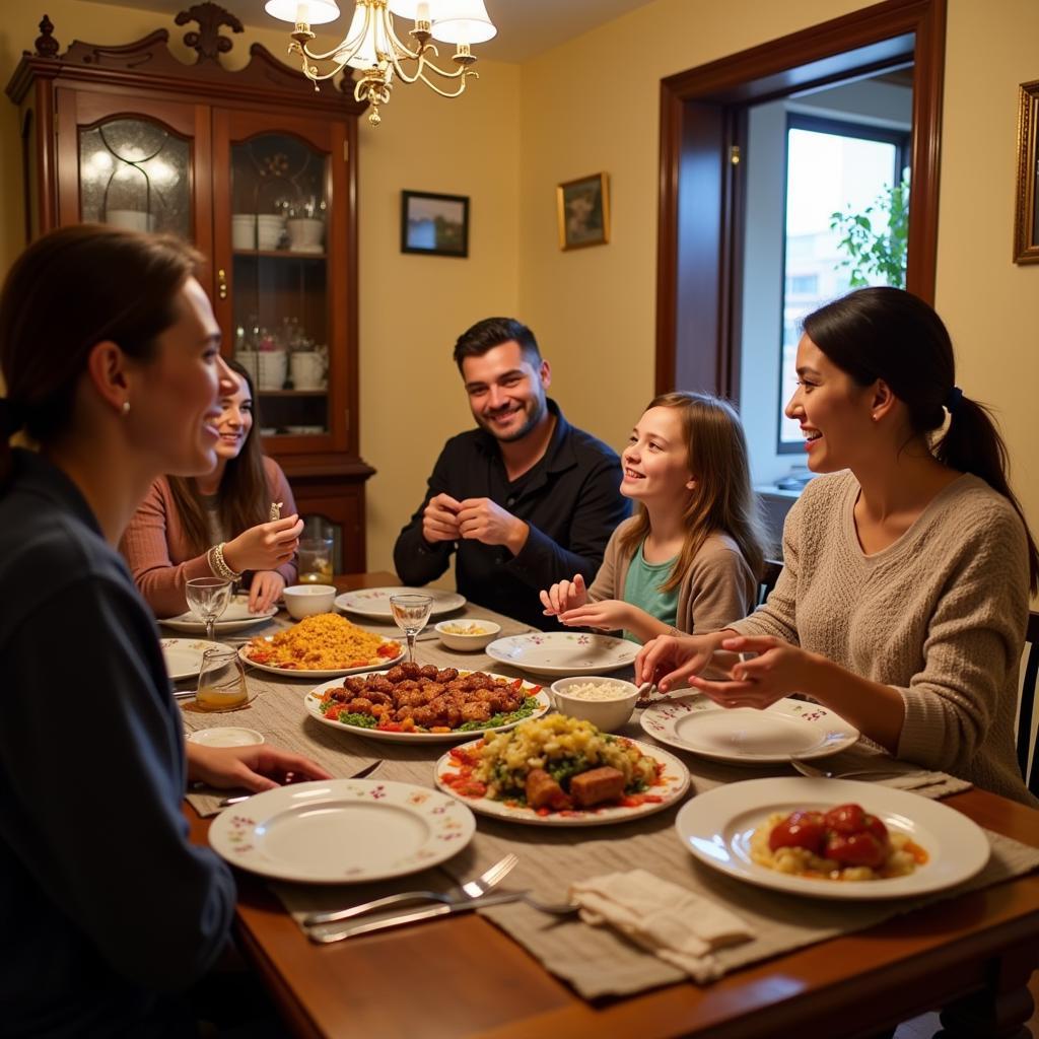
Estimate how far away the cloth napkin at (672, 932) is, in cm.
98.1
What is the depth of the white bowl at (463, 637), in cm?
203.3
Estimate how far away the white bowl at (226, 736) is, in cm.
148.1
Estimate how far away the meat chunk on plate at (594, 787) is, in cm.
123.3
